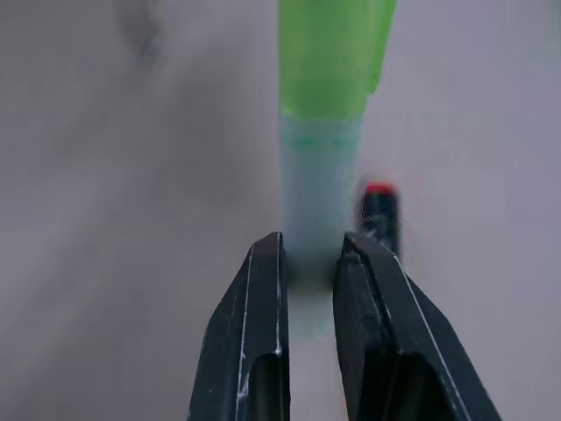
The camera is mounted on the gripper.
### camera to the green marker located at 323,132 distance pls
Say it as you would aloud.
sixty-nine millimetres

### Estimate how far from the lens the spot at pixel 329,292 is. Say it as you would aloud.
eighty-six millimetres

### Work out how far the spot at pixel 314,196 is from the camera's viewpoint. Say it as you would aloud.
seventy-five millimetres

